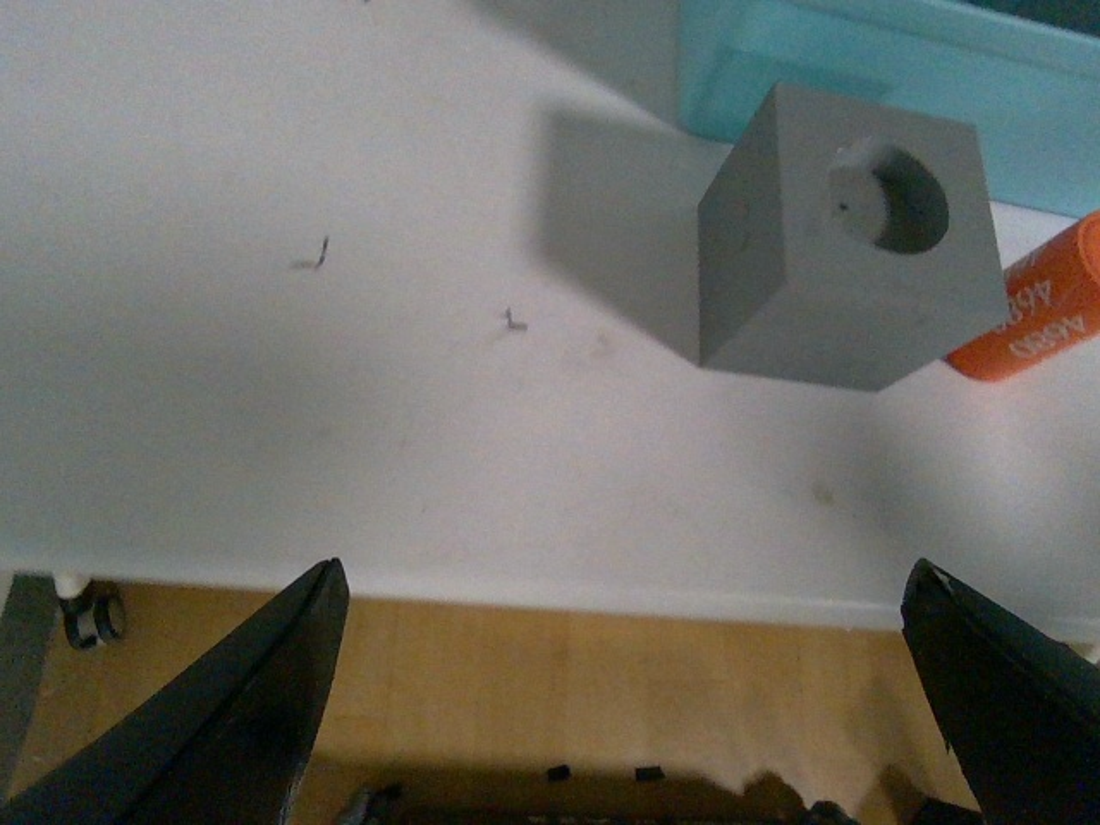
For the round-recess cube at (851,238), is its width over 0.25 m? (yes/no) no
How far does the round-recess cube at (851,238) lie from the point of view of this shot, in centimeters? 25
